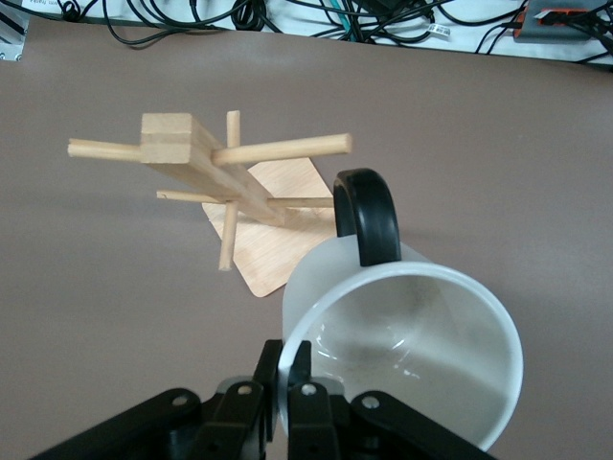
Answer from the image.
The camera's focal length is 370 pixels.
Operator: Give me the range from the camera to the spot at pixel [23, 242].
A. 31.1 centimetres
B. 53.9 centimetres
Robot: B
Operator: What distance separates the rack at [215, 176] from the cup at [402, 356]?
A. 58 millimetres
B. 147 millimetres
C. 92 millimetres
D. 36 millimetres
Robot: B
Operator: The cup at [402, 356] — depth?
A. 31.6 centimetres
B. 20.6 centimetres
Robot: B
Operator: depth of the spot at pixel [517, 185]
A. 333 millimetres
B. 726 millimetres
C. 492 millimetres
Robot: C
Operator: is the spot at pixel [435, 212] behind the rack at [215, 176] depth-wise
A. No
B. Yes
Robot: B
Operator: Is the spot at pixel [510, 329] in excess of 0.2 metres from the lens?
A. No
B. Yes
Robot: A
